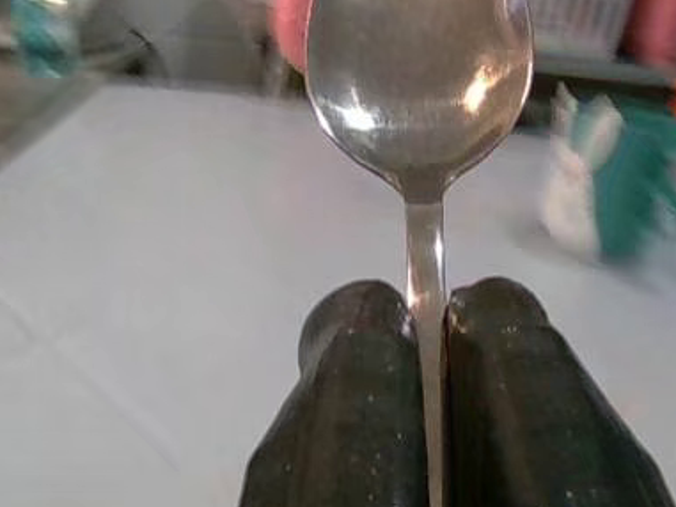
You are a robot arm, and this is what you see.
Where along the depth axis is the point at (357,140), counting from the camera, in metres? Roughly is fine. Around 0.12 metres
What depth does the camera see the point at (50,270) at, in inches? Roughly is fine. Around 14 inches
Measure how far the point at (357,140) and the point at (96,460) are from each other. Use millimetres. Around 167 millimetres
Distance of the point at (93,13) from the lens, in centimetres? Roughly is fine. Around 90 centimetres
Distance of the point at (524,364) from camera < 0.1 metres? Yep
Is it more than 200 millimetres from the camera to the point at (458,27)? Nope
